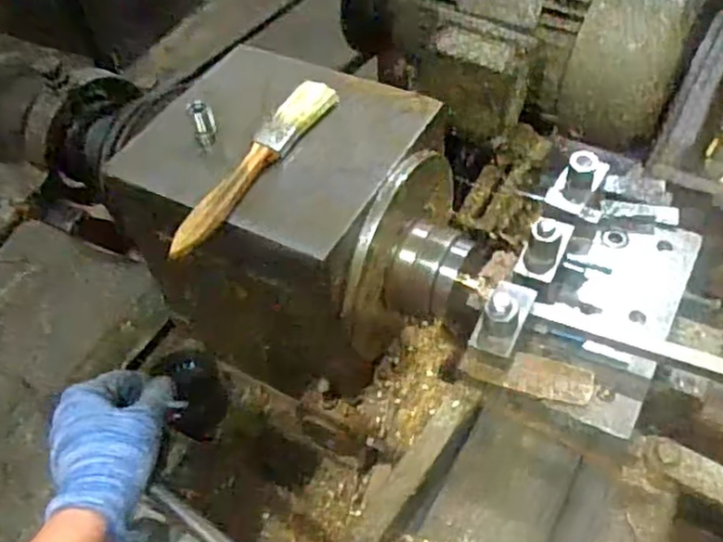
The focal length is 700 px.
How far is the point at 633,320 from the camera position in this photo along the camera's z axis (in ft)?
1.533

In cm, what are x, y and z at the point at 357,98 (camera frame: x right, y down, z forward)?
(-0.2, -11.7, 47.7)

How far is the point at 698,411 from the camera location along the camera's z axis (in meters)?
0.513

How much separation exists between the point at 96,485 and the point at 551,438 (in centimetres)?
29.5

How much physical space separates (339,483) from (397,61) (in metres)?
0.454

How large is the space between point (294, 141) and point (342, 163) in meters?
0.036

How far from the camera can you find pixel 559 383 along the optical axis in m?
0.430

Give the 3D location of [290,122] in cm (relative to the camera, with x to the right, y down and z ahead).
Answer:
(-4.6, -9.6, 45.6)

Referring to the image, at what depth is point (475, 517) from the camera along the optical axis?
0.438 meters

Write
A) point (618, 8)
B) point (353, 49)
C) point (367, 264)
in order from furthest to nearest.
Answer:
point (353, 49) → point (618, 8) → point (367, 264)

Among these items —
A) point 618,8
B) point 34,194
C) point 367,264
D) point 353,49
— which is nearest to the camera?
point 367,264

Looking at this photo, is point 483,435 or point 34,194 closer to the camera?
point 483,435

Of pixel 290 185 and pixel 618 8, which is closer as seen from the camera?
pixel 290 185

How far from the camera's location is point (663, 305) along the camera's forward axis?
0.481m

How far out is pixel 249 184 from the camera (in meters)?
0.434

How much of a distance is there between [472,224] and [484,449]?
0.293 m

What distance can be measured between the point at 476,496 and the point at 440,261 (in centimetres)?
15.2

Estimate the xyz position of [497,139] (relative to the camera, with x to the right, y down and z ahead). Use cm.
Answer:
(13.3, -12.9, 69.0)

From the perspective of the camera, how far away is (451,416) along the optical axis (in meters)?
0.459

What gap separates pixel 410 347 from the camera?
0.578 m

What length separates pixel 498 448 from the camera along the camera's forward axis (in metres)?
0.463

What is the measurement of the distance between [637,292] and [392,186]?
194 mm

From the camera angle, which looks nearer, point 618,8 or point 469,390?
point 469,390
